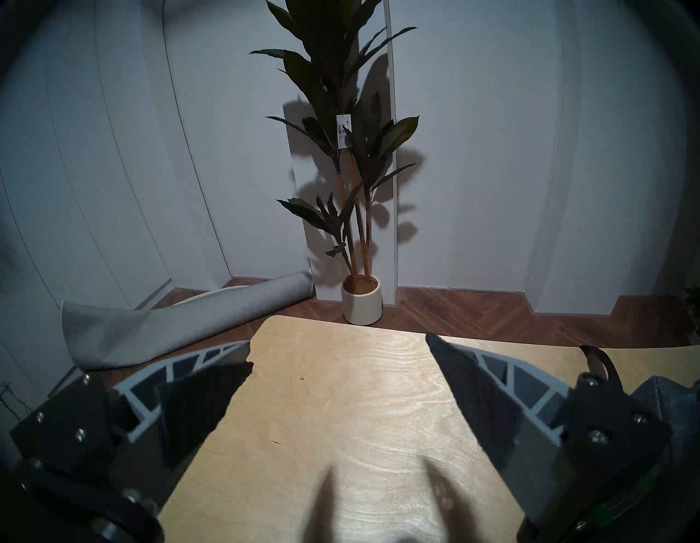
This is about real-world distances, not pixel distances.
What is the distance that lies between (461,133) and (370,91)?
49.8 centimetres

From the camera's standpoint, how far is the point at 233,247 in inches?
76.10

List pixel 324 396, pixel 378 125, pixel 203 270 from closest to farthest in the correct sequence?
pixel 324 396 < pixel 378 125 < pixel 203 270

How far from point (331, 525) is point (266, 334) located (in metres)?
0.281

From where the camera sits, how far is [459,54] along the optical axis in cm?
103.2

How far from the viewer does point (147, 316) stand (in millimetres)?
1424

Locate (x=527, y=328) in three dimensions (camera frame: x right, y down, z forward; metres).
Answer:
(0.952, 0.306, 1.295)

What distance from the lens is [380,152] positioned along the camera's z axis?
3.679 ft

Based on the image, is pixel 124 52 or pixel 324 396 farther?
pixel 124 52

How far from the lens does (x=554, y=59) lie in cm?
91.1

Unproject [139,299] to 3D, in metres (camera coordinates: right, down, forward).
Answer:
(-1.463, 0.208, 1.727)

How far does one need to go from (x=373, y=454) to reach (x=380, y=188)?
1179 millimetres

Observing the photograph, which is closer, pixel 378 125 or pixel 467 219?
pixel 378 125

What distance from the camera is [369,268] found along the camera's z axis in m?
1.517

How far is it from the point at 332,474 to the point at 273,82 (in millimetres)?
1586

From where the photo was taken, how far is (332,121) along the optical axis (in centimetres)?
96.8

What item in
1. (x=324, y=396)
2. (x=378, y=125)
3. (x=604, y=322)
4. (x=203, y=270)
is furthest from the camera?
(x=203, y=270)

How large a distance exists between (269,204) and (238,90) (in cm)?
65.6

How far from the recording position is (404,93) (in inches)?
46.71

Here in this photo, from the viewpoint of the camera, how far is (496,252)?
147.8 centimetres

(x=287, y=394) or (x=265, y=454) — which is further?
(x=287, y=394)

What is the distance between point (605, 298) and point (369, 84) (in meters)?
1.657

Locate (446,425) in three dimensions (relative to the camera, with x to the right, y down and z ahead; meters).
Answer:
(0.110, 0.169, 0.271)
